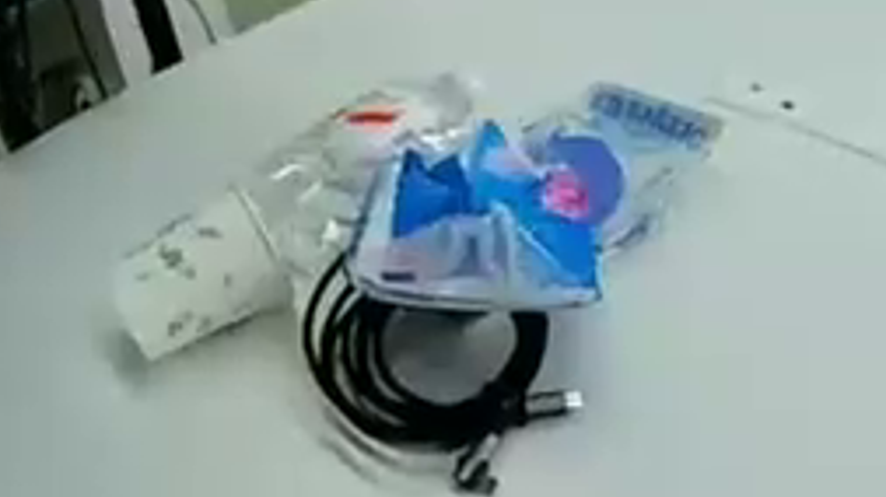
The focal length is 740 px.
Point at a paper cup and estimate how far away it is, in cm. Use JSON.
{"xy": [204, 274], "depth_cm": 33.4}
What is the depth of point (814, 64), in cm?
52.0
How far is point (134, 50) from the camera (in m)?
1.994
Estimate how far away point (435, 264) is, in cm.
28.3
